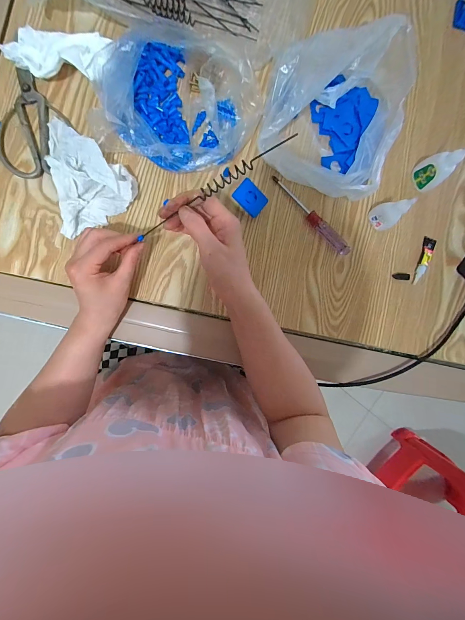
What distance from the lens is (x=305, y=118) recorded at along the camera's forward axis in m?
0.412

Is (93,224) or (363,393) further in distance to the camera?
(363,393)

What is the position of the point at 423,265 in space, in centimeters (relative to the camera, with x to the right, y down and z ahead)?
(28.7, -6.8, 41.9)

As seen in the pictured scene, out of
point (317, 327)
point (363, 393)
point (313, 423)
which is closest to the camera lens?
point (313, 423)

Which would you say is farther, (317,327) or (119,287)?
(317,327)

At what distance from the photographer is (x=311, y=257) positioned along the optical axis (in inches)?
15.99

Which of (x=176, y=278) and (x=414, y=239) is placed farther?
(x=414, y=239)

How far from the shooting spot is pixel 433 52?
17.17 inches

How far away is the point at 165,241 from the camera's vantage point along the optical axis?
382 millimetres

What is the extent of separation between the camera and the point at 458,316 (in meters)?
0.429

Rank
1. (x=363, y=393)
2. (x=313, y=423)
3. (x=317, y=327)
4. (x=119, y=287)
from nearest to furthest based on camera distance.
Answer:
(x=119, y=287) → (x=313, y=423) → (x=317, y=327) → (x=363, y=393)

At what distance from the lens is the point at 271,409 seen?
364 mm

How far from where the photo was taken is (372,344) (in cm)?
41.9

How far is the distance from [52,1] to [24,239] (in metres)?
0.324

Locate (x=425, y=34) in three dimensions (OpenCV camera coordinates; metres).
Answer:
(0.300, -0.428, 0.433)

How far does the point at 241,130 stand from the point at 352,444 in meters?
1.304

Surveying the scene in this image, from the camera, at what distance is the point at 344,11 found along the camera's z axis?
0.426m

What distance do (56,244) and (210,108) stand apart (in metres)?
0.270

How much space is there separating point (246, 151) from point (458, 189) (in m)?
0.342

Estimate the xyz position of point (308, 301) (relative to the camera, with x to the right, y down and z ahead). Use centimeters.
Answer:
(11.0, -1.2, 40.4)

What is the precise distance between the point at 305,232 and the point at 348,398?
107.6 cm

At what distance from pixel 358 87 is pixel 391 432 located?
1424 millimetres

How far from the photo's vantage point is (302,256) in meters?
0.405
